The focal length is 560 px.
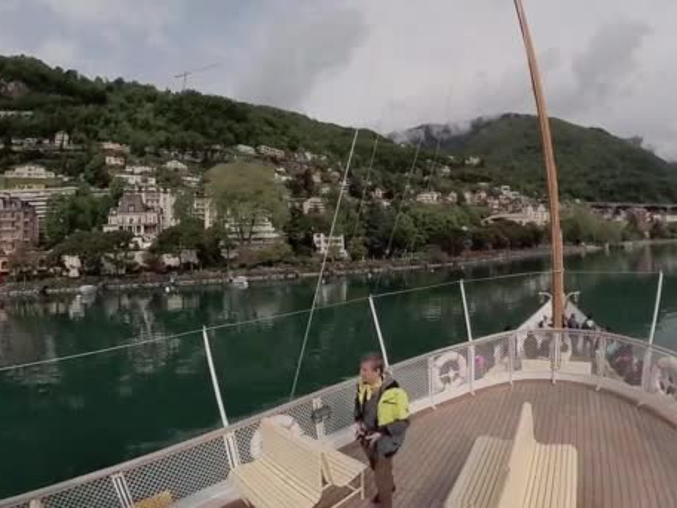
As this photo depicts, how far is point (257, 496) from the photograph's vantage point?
3719 millimetres

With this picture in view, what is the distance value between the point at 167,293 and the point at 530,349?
65118mm

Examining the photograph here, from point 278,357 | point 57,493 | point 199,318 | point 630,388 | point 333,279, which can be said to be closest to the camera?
point 57,493

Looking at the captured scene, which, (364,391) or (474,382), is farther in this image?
(474,382)

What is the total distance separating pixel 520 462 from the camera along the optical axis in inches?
119

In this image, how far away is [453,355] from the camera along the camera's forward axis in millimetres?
6647

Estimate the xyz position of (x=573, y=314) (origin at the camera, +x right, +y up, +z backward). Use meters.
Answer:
(5.79, -1.48, -13.46)

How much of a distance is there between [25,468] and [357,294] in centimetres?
4436

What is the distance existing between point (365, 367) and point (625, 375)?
4.26m

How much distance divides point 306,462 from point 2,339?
49488 millimetres

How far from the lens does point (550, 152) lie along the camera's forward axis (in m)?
9.40

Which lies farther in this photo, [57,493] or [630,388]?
[630,388]

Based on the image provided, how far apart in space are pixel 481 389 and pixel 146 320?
47941 millimetres

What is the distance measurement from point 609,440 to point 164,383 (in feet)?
85.3

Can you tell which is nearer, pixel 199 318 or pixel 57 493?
pixel 57 493

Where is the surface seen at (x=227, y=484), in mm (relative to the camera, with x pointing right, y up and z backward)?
(-833, -1751, -4300)

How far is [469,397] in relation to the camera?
6.69 meters

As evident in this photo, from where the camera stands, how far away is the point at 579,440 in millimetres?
5210

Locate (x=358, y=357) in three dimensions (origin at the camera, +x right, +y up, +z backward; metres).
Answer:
(1.19, -5.97, -32.36)

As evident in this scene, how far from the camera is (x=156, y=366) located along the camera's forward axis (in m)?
31.7

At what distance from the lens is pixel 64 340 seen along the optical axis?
43674 mm

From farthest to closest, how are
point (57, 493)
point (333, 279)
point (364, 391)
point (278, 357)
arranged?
point (333, 279) → point (278, 357) → point (364, 391) → point (57, 493)

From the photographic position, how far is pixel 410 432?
5561mm
